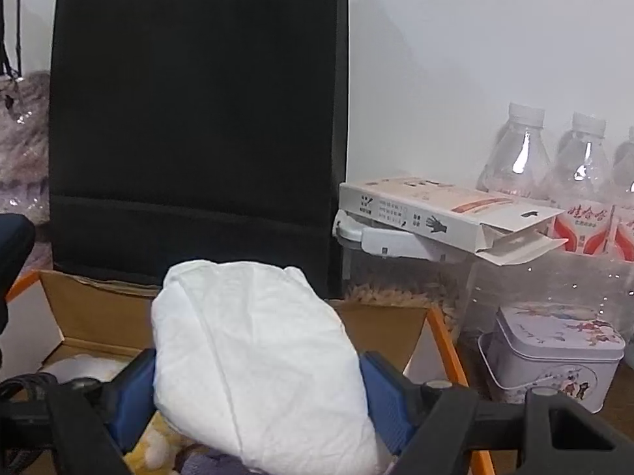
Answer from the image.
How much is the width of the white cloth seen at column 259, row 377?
2 inches
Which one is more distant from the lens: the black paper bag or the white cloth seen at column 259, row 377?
The black paper bag
